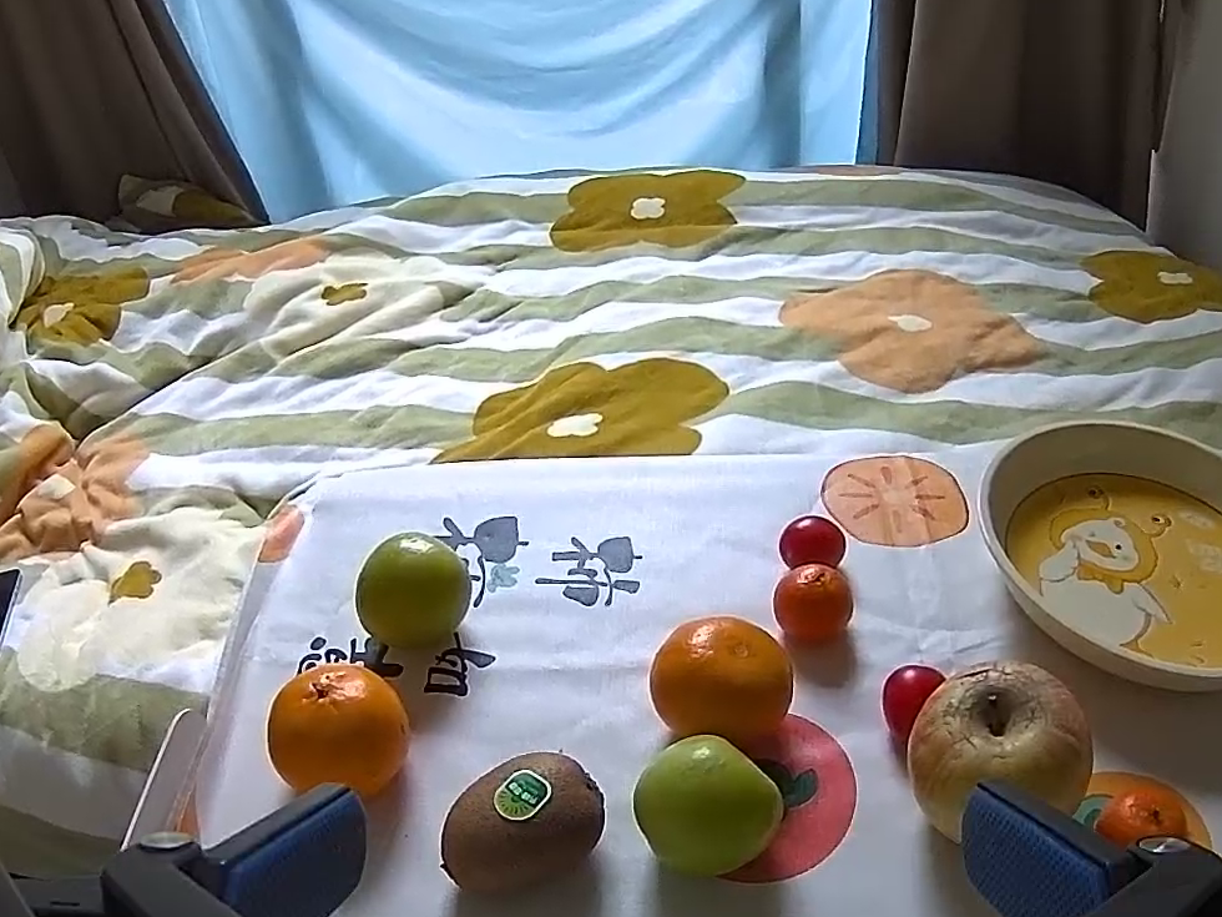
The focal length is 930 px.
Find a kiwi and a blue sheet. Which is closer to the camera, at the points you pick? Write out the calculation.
Kiwi: at (523, 820), depth ≈ 32.7 cm
Blue sheet: at (667, 4), depth ≈ 143.3 cm
Comparison: 32.7 < 143.3
Answer: kiwi
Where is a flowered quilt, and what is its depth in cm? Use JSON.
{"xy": [92, 409], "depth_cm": 98.4}
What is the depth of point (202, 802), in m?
0.368
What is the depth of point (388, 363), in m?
1.030
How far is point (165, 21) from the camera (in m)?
1.291
